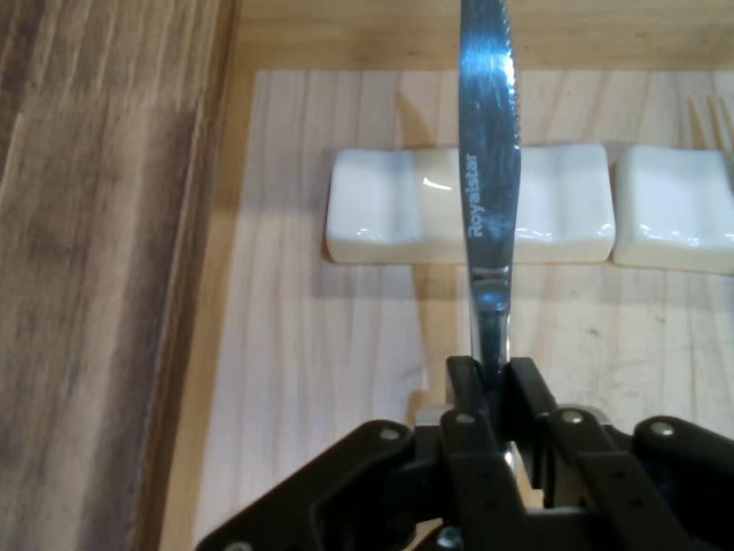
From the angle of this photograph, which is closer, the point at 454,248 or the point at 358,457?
the point at 358,457

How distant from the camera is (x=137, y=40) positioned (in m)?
0.185

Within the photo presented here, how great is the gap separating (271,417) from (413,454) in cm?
13.7

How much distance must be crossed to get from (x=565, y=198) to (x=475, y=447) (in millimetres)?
153

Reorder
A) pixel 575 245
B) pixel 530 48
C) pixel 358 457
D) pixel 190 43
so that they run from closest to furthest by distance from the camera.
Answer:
pixel 358 457
pixel 190 43
pixel 575 245
pixel 530 48

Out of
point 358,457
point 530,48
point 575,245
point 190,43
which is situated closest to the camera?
point 358,457

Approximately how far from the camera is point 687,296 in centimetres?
25.7

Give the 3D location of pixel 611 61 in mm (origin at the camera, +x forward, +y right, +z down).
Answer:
(284, 99, -87)

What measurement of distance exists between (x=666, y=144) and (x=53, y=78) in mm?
222

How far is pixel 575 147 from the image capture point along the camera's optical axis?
0.266 m

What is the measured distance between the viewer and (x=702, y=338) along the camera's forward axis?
0.252 m

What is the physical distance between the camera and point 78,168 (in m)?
0.174

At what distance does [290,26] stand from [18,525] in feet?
0.661

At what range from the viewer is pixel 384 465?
12.5cm

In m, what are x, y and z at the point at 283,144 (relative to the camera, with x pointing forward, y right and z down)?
(0.293, -0.035, -0.055)

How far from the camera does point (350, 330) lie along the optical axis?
0.872 ft

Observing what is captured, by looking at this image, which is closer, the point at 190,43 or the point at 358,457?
the point at 358,457

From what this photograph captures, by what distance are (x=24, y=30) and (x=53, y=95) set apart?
0.024 meters

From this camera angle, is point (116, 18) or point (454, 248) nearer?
point (116, 18)

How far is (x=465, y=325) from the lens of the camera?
263 millimetres

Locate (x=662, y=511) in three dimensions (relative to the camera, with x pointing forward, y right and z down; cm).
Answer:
(9.8, 4.1, 3.3)

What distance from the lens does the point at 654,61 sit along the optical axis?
283mm

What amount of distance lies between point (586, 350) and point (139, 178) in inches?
6.62
